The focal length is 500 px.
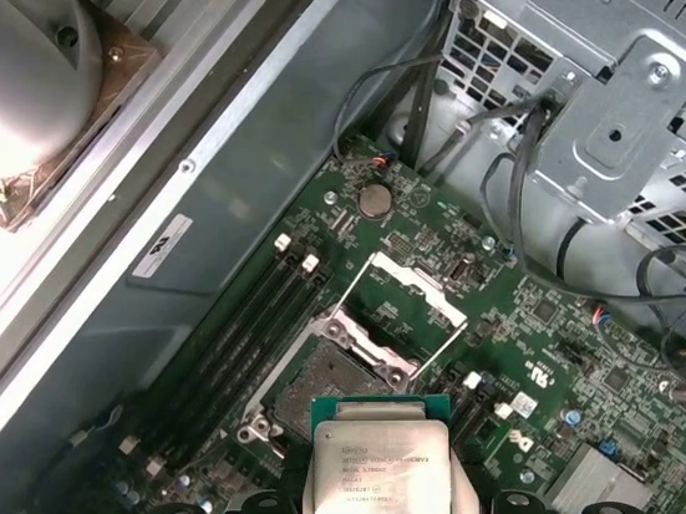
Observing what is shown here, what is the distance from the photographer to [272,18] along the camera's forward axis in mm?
162

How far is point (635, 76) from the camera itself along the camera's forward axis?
0.225 metres

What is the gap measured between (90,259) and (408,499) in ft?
0.411

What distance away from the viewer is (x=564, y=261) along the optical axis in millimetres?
309

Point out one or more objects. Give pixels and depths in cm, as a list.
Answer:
- cpu cover (420, 286): 29.9 cm

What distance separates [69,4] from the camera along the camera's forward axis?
0.322 m

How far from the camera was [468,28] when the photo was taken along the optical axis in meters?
0.259

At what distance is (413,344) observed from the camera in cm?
29.6

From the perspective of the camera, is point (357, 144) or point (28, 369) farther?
point (357, 144)

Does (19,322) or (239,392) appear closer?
(19,322)

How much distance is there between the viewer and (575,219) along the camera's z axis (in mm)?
311

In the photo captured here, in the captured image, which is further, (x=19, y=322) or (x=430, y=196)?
(x=430, y=196)

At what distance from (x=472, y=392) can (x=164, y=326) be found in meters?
0.177

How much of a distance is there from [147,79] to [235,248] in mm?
155

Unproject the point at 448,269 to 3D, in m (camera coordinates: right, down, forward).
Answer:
(0.065, 0.008, 0.301)

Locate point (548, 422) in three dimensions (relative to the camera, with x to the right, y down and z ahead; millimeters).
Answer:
(123, 99, 288)

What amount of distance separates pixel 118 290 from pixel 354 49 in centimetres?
15.1

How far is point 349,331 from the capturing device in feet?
0.953
